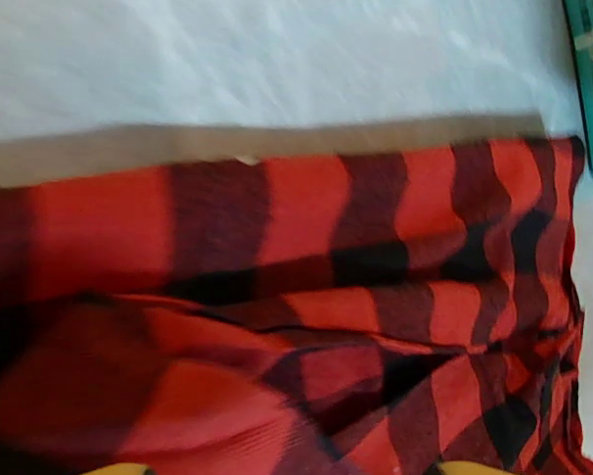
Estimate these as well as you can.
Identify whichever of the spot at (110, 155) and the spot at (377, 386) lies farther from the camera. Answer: spot at (377, 386)
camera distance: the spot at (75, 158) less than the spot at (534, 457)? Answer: yes
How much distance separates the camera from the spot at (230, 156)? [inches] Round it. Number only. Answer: 8
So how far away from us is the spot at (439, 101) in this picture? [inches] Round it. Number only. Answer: 13
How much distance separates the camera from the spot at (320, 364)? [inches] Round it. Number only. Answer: 8
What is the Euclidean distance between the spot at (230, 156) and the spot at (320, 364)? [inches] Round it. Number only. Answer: 3
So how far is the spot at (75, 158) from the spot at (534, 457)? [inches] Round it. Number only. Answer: 12
